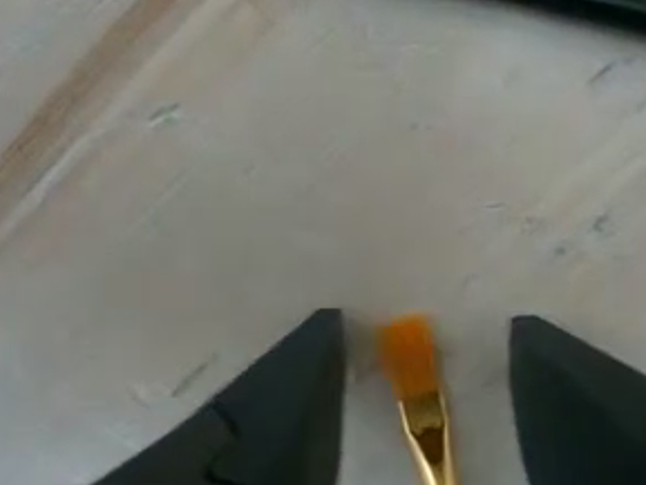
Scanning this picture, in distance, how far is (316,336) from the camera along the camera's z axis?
9.8 cm

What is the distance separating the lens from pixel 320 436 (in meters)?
0.084

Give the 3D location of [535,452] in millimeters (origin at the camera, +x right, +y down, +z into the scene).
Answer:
(28, 27, 94)

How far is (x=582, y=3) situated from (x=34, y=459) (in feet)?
0.346

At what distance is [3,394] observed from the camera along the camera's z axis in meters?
0.113

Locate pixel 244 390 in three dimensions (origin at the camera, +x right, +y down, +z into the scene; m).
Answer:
(-0.008, 0.016, 0.080)

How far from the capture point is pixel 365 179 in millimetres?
104

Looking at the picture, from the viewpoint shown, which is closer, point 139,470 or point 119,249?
point 139,470

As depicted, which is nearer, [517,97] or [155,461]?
[155,461]

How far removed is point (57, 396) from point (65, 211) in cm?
2.9

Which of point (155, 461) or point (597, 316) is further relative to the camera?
point (597, 316)

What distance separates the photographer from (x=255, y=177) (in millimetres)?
105

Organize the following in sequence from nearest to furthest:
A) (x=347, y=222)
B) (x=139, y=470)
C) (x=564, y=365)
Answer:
1. (x=139, y=470)
2. (x=564, y=365)
3. (x=347, y=222)

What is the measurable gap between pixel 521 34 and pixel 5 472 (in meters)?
0.102

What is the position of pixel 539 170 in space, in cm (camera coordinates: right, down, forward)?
(3.1, -1.0, 10.2)

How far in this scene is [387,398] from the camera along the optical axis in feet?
0.361

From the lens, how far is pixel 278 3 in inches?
3.92

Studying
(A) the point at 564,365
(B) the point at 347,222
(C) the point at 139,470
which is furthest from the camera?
(B) the point at 347,222

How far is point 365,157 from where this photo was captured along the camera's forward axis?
0.103 metres

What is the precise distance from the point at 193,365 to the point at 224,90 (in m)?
0.041

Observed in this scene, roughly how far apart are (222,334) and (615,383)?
0.056 meters

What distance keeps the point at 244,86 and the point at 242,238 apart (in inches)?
0.86

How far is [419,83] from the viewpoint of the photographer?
0.330 ft
